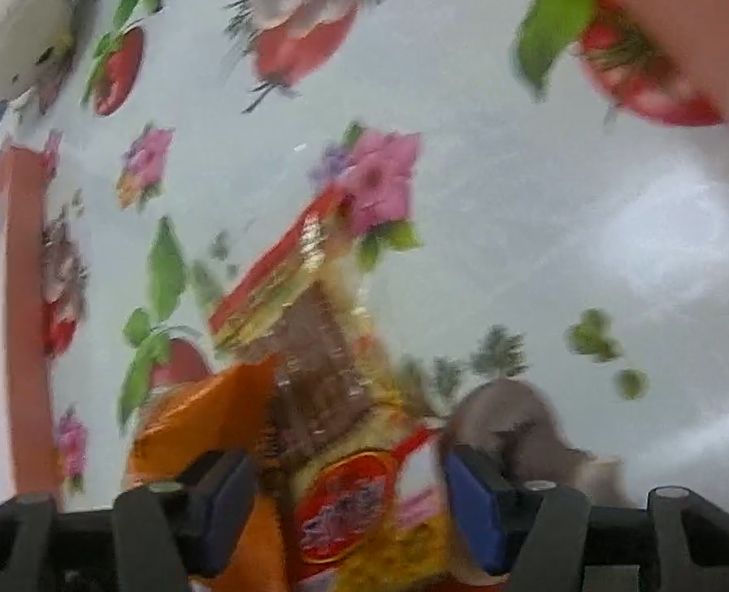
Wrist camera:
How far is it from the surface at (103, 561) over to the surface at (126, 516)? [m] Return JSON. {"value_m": 0.010}
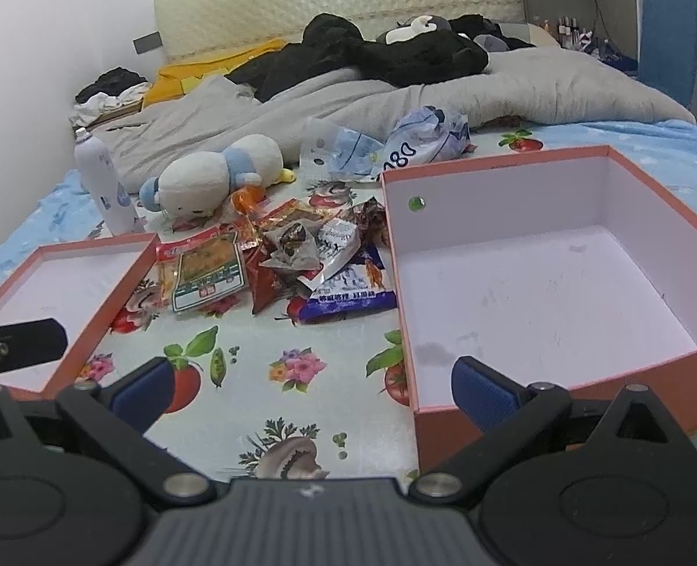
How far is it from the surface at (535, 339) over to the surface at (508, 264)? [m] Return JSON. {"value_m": 0.127}
